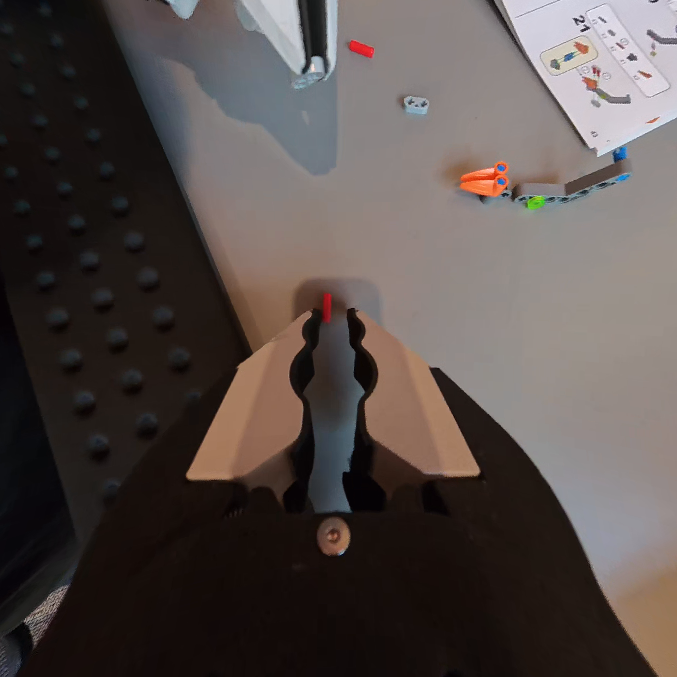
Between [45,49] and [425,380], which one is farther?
[45,49]

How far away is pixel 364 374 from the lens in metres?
0.11

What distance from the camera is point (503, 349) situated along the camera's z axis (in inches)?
6.12

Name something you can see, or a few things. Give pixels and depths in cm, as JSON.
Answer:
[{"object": "short red pin", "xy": [327, 307], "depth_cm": 15.5}, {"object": "black studded mat", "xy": [73, 219], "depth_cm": 14.4}, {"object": "open instruction booklet", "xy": [604, 66], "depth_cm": 17.9}, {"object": "connector", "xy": [309, 80], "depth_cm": 10.2}]

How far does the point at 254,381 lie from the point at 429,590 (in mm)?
67

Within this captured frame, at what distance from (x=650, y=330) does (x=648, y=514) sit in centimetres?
9.5

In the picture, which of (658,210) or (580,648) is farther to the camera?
(658,210)

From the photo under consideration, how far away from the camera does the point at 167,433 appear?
7.4 cm

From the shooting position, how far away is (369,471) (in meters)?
0.07

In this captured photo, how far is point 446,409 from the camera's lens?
8.0 centimetres

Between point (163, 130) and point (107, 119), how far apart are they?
0.03 m

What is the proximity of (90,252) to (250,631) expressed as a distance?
0.566 feet

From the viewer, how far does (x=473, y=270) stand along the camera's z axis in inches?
6.38

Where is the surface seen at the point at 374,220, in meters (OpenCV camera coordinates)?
(0.021, -0.070, 0.167)

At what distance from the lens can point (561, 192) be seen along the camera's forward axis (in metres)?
0.16

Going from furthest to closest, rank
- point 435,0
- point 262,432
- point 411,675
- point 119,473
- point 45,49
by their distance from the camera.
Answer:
point 435,0
point 45,49
point 119,473
point 262,432
point 411,675

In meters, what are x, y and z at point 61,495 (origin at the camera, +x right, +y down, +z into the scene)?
(-0.162, 0.092, 0.166)

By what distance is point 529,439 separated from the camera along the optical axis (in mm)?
148
